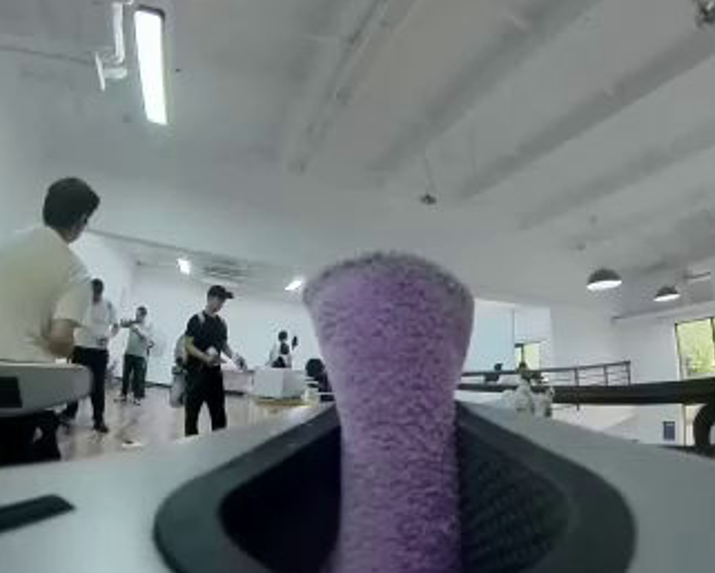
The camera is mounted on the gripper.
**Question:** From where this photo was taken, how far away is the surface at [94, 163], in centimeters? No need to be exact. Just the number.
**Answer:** 324

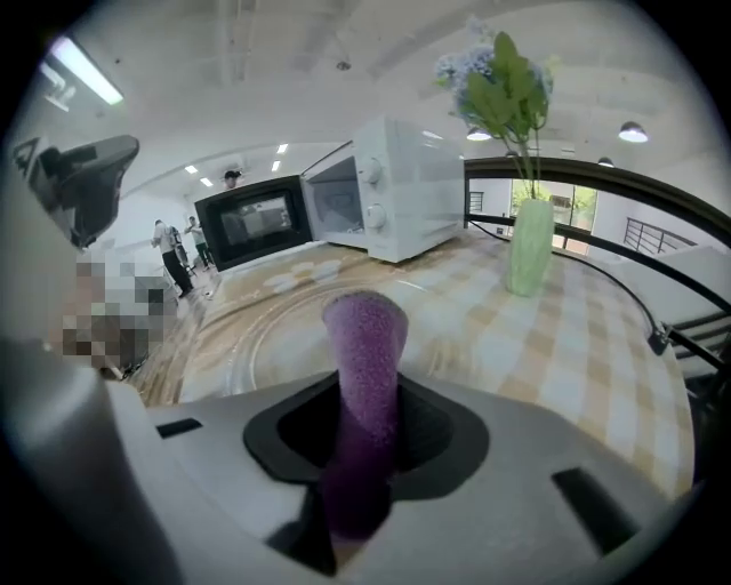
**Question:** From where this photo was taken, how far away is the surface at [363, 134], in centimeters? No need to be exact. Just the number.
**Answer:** 22

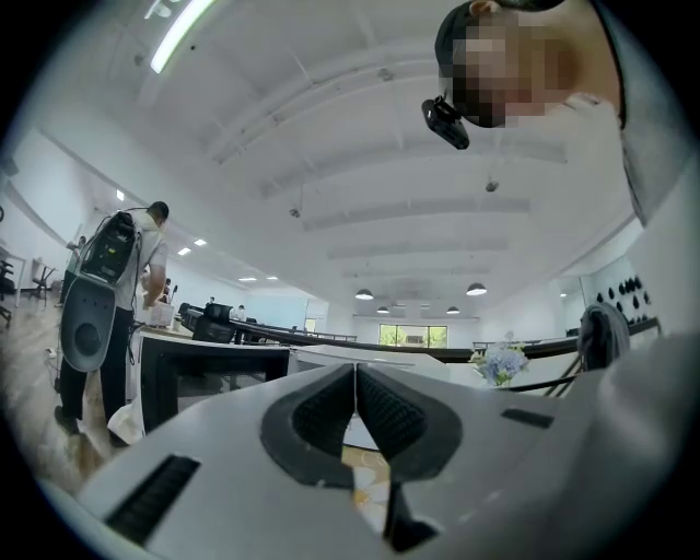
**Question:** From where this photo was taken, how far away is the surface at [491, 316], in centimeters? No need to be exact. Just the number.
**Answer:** 514

